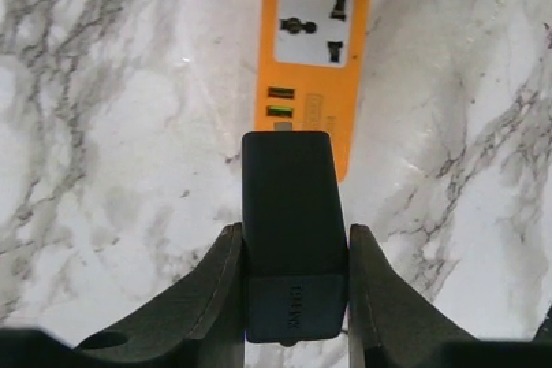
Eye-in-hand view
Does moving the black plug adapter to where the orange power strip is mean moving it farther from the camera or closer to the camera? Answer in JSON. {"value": "farther"}
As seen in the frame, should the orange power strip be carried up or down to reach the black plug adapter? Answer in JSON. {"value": "down"}
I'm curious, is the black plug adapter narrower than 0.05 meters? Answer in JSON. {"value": true}
